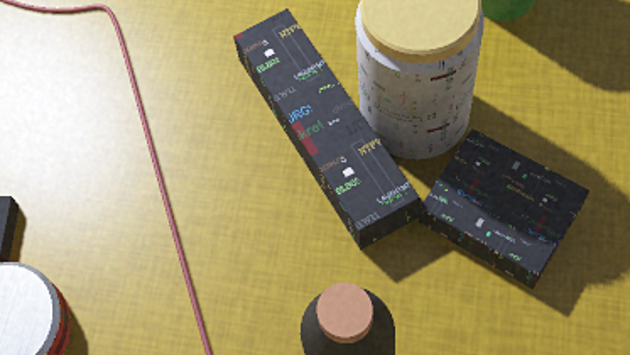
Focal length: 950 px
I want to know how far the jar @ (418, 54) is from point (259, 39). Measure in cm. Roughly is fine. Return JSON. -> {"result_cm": 18}
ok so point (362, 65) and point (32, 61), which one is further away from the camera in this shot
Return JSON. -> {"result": "point (32, 61)"}
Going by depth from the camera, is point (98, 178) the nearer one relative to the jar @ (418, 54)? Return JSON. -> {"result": false}
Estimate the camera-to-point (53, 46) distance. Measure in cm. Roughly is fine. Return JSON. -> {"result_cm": 78}
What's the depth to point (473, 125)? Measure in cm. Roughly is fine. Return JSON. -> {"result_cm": 73}
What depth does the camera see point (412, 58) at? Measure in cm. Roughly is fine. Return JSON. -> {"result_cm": 59}
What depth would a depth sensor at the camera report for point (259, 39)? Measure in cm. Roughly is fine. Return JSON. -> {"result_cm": 72}
